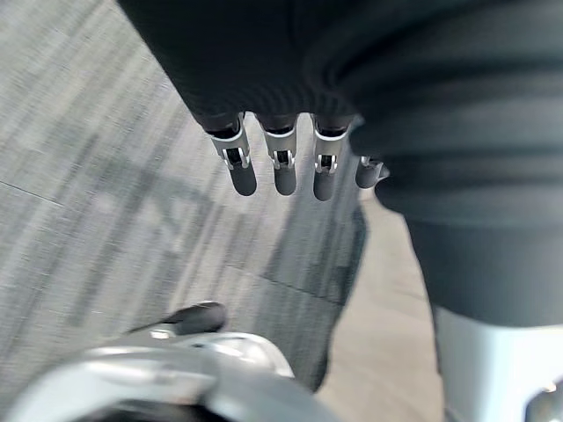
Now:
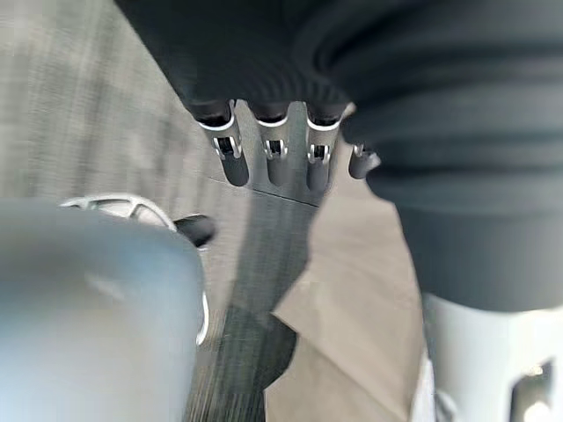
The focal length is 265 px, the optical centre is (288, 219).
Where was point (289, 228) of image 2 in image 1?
[301, 323]
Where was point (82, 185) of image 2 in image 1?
[104, 264]
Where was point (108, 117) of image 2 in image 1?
[147, 204]
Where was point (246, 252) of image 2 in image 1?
hidden
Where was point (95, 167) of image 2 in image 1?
[122, 248]
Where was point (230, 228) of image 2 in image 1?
[241, 319]
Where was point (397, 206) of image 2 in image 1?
on the gripper
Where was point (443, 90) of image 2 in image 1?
on the gripper
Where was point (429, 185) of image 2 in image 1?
on the gripper
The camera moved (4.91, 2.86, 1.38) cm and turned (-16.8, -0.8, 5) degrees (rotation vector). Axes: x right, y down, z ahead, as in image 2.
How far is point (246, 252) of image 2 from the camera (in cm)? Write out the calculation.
Same point in image 1: hidden, so can't triangulate
Depth ≈ 62.2 cm
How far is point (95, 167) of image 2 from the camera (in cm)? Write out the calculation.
Same point in image 1: (122, 248)
Lens distortion: small
Without the rotation = (122, 248) rotated by (16.8, 0.8, -5) degrees = (126, 184)
Parallax in x = 126 - 95 = 31 px
Pixels from centre = 126 - 288 = -162 px
Depth = (focal length × move right - pixels from centre × move ahead) / parallax = (265 × 4.91 - (-162) × 1.38) / 31 = (1301.15 - (-223.56)) / 31 = 1524.71 / 31 = 49.2 cm
